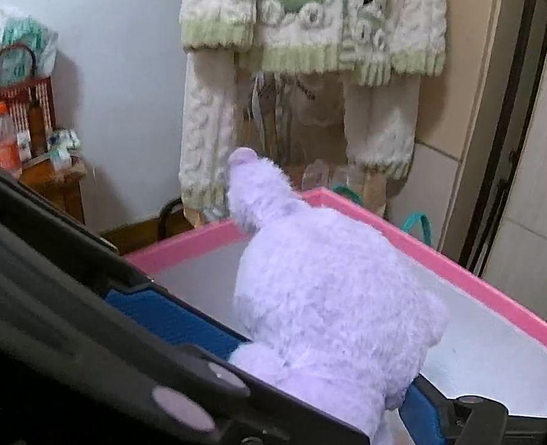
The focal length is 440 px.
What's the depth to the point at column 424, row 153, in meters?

It's roughly 1.108 m from the lens.

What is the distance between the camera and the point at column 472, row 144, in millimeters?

1004 mm, roughly.

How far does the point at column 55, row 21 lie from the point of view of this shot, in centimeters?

107.7 cm, roughly.

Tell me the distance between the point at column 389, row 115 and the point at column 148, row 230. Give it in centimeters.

approx 93.4 cm

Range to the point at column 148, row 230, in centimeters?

156.7 cm from the camera.

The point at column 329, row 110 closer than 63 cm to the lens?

No

